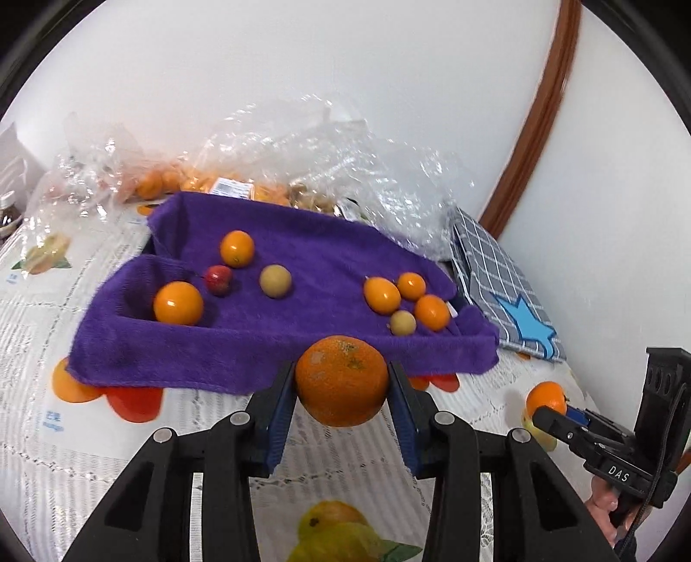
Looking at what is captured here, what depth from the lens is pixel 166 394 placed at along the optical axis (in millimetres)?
126

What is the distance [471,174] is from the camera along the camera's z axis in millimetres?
564

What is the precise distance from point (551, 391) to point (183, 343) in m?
0.267

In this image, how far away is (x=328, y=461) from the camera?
136 mm

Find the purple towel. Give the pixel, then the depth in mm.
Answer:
(277, 337), 147 mm

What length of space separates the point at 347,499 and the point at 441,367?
147 millimetres

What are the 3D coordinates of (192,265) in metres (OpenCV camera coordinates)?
(-0.133, -0.031, 0.210)

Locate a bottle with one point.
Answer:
[9, 212]

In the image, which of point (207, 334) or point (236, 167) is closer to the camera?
point (207, 334)

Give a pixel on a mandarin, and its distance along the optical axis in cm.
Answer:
(341, 372), 10.1 cm

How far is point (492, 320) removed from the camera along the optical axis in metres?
0.313

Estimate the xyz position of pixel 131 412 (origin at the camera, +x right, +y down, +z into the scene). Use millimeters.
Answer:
(-118, 63, 104)

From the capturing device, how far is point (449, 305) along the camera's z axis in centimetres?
30.8

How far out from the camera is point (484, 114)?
454 mm

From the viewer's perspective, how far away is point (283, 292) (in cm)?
21.8

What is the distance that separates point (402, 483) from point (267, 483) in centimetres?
8.3

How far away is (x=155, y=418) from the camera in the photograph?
0.363 ft

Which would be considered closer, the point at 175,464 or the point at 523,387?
the point at 175,464

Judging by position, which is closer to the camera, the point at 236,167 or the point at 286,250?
the point at 286,250

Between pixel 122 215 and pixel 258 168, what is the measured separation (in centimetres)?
20.9
